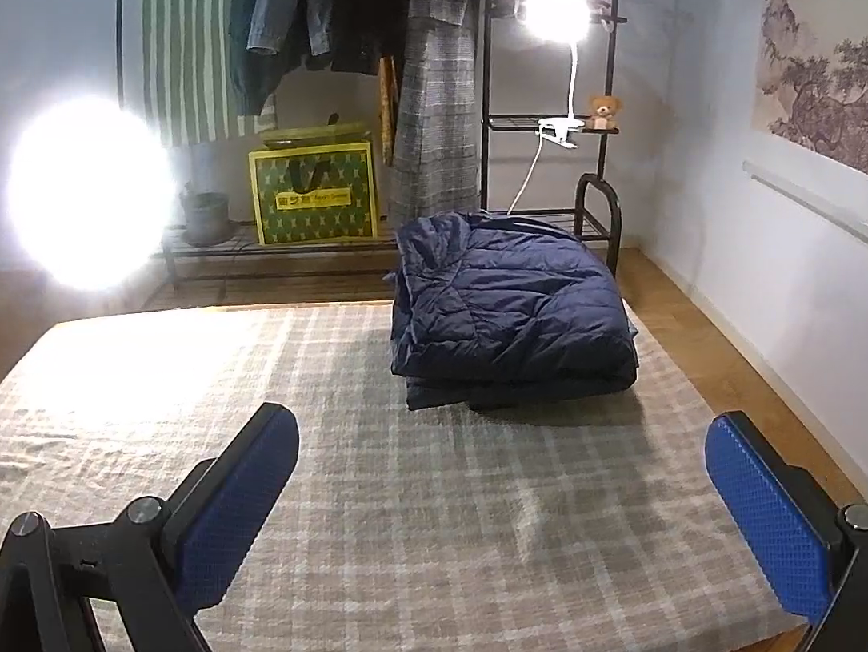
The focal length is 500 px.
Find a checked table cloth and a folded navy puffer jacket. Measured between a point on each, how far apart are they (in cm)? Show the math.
Checked table cloth: pixel (375, 476), depth ≈ 49.7 cm
Folded navy puffer jacket: pixel (511, 308), depth ≈ 60.5 cm
Gap across the image ≈ 23.4 cm
Depth gap = 60.5 − 49.7 = 10.8 cm
Total distance = √(gap across the image² + depth gap²) = √(23.4² + 10.8²) = 25.8 cm
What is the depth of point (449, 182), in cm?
120.3
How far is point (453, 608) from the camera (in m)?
0.358
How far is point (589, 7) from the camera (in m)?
0.971
